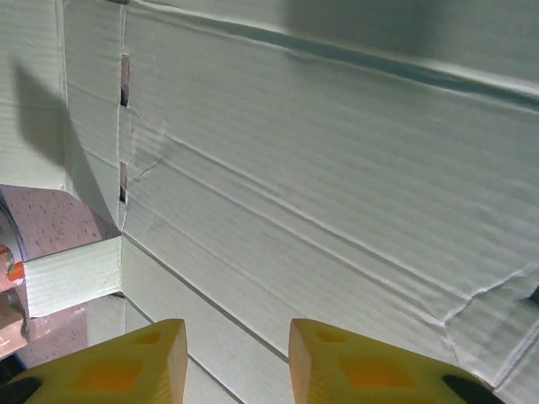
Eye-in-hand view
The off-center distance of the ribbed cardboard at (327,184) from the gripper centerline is 2.5 cm to the right.
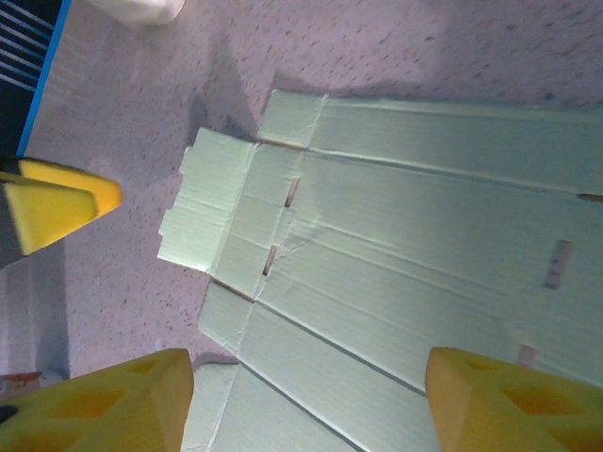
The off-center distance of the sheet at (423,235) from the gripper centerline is 5.7 cm to the right.
